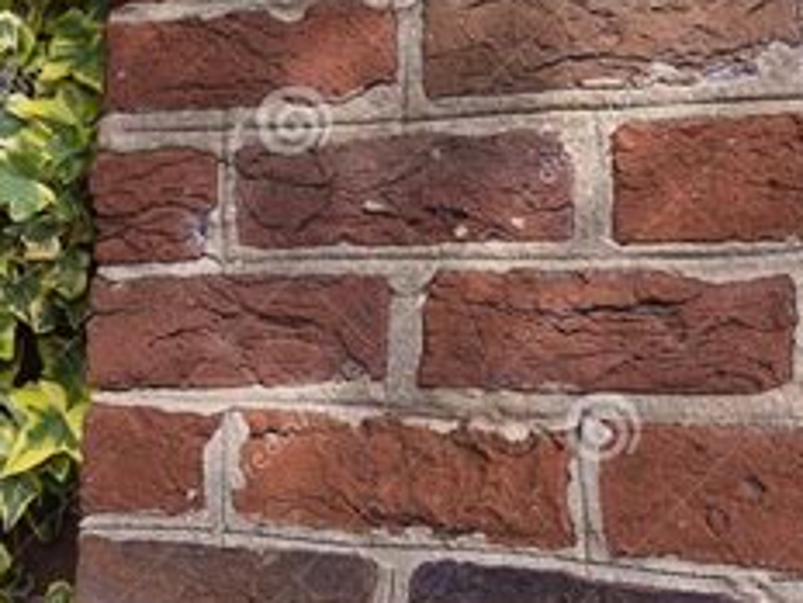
Operator: Camera distance of the red brick at (607, 330) (centimeters)? Digits only.
Robot: 136
Operator: how far the brown brick at (614, 29) from the red brick at (607, 330)
I need it in centimeters. Digits only.
Robot: 16
Operator: how far the spot at (306, 157) from the spot at (538, 98)
I need it in centimeters. Digits only.
Robot: 14
Operator: How far off is the spot at (188, 303) from whoever took this picture (centimeters)? Digits only.
Robot: 148
Operator: Straight-line distance, the spot at (199, 272) to the spot at (188, 303) (centimeters)? Digits only.
Robot: 2
